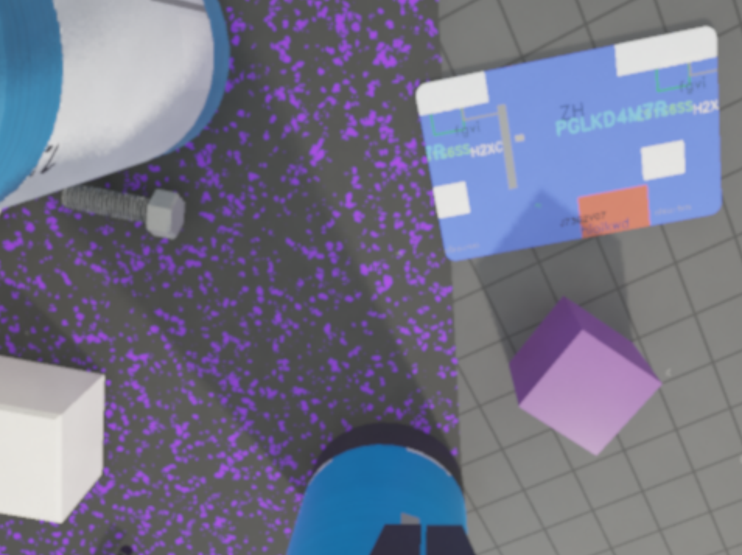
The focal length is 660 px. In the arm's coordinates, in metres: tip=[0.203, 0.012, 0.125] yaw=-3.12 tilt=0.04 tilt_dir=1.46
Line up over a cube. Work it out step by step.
Cube: at (581, 376)
Where the gripper would land: (428, 334)
Gap right in the image ≈ 0.045 m
Gap up in the image ≈ 0.000 m
Image right, in the arm's axes = (cos(yaw), sin(yaw)) = (cos(-3.12), sin(-3.12)) = (-1.000, -0.022)
Image up, in the arm's axes = (-sin(yaw), cos(yaw)) = (0.022, -1.000)
Move = gap right * image right + gap up * image up = 0.045 * (-1.000, -0.022) + 0.000 * (0.022, -1.000) = (-0.045, -0.001) m
Target = tip + move = (0.203, 0.012) + (-0.045, -0.001) = (0.158, 0.011) m
Distance to move = sqrt((-0.045)^2 + (-0.001)^2) = 0.045 m
Already lined up (within 0.02 m)? 0.045 >= 0.02, so no
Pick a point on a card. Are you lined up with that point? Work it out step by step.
Card: at (574, 145)
Where the gripper would land: (428, 334)
Gap right in the image ≈ 0.043 m
Gap up in the image ≈ 0.063 m
Image right, in the arm's axes = (cos(yaw), sin(yaw)) = (cos(-3.12), sin(-3.12)) = (-1.000, -0.022)
Image up, in the arm's axes = (-sin(yaw), cos(yaw)) = (0.022, -1.000)
Move = gap right * image right + gap up * image up = 0.043 * (-1.000, -0.022) + 0.063 * (0.022, -1.000) = (-0.042, -0.064) m
Target = tip + move = (0.203, 0.012) + (-0.042, -0.064) = (0.161, -0.052) m
Distance to move = sqrt((-0.042)^2 + (-0.064)^2) = 0.077 m
Lined up (within 0.02 m)? 0.077 >= 0.02, so no
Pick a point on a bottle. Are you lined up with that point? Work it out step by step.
Bottle: at (336, 549)
Where the gripper would land: (428, 334)
Gap right in the image ≈ -0.023 m
Gap up in the image ≈ -0.035 m
Image right, in the arm's axes = (cos(yaw), sin(yaw)) = (cos(-3.12), sin(-3.12)) = (-1.000, -0.022)
Image up, in the arm's axes = (-sin(yaw), cos(yaw)) = (0.022, -1.000)
Move = gap right * image right + gap up * image up = -0.023 * (-1.000, -0.022) + (-0.035) * (0.022, -1.000) = (0.022, 0.036) m
Target = tip + move = (0.203, 0.012) + (0.022, 0.036) = (0.225, 0.048) m
Distance to move = sqrt(0.022^2 + 0.036^2) = 0.042 m
Lined up (within 0.02 m)? 0.042 >= 0.02, so no
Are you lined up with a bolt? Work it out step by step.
Bolt: at (131, 207)
Where the gripper would land: (428, 334)
Gap right in the image ≈ -0.089 m
Gap up in the image ≈ 0.044 m
Image right, in the arm's axes = (cos(yaw), sin(yaw)) = (cos(-3.12), sin(-3.12)) = (-1.000, -0.022)
Image up, in the arm's axes = (-sin(yaw), cos(yaw)) = (0.022, -1.000)
Move = gap right * image right + gap up * image up = -0.089 * (-1.000, -0.022) + 0.044 * (0.022, -1.000) = (0.090, -0.042) m
Target = tip + move = (0.203, 0.012) + (0.090, -0.042) = (0.293, -0.030) m
Distance to move = sqrt(0.090^2 + (-0.042)^2) = 0.099 m
Lined up (within 0.02 m)? 0.099 >= 0.02, so no
